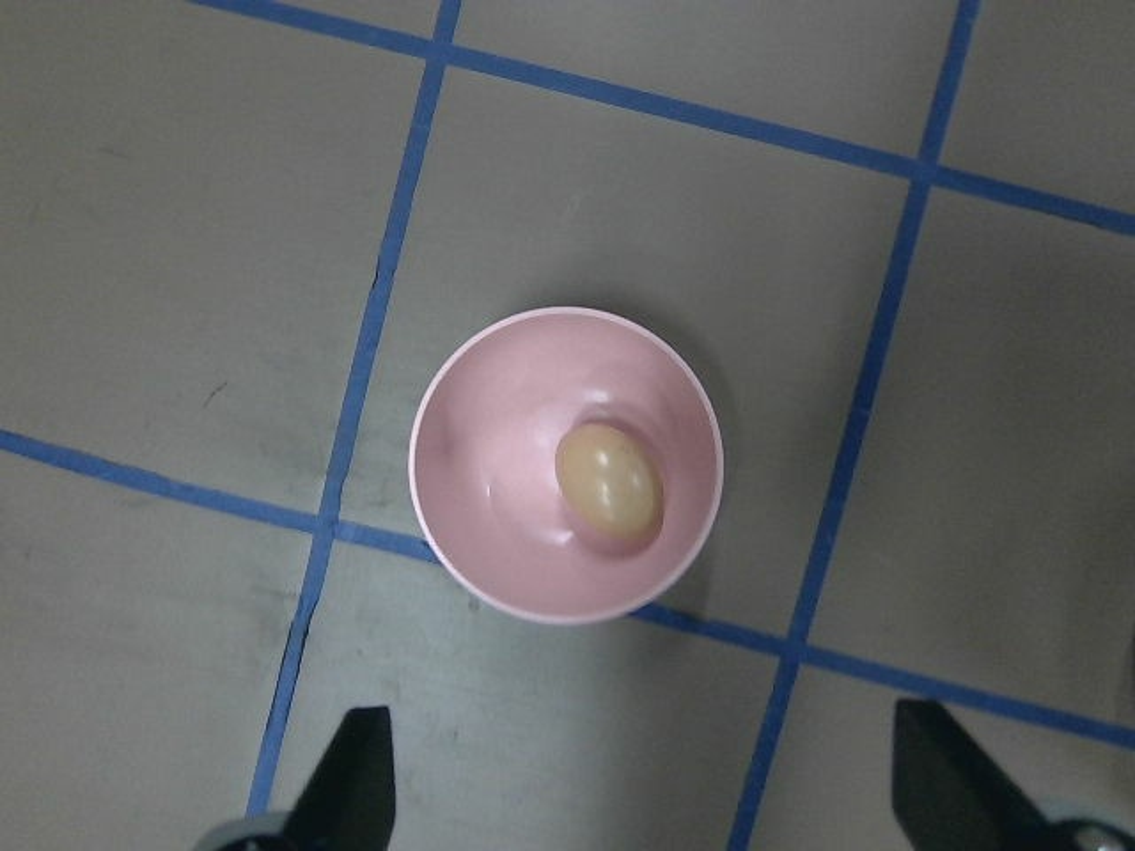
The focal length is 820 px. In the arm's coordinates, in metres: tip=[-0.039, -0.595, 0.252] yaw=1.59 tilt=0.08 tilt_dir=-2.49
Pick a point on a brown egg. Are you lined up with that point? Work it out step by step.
Brown egg: pixel (609, 477)
Where the gripper would land: (621, 535)
Offset right in the image ≈ -0.005 m
Offset up in the image ≈ 0.026 m
Image right, in the arm's axes = (cos(yaw), sin(yaw)) = (cos(1.59), sin(1.59)) = (-0.019, 1.000)
Image up, in the arm's axes = (-sin(yaw), cos(yaw)) = (-1.000, -0.019)
Move = offset right * image right + offset up * image up = -0.005 * (-0.019, 1.000) + 0.026 * (-1.000, -0.019) = (-0.026, -0.005) m
Target = tip + move = (-0.039, -0.595) + (-0.026, -0.005) = (-0.065, -0.600) m
Length of the move = sqrt((-0.026)^2 + (-0.005)^2) = 0.026 m
Lined up (within 0.02 m)? 0.026 >= 0.02, so no
